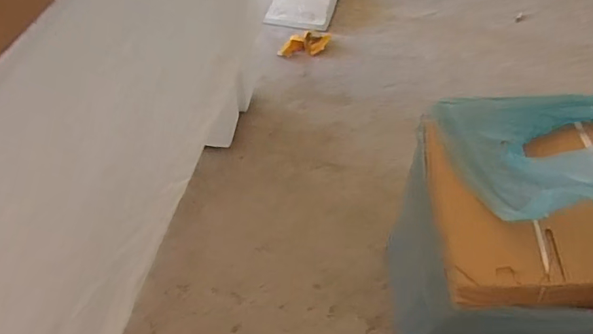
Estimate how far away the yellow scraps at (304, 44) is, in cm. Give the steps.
Edge pixels: (277, 54), (330, 35)
Actual size: about 18.1 cm
Size in pixels = sqrt((330 - 277)^2 + (54 - 35)^2) = 56 px
Focal length: about 480 px
Depth = focal length * actual size / size in pixels = 480 * 18.1 / 56 = 155.1 cm
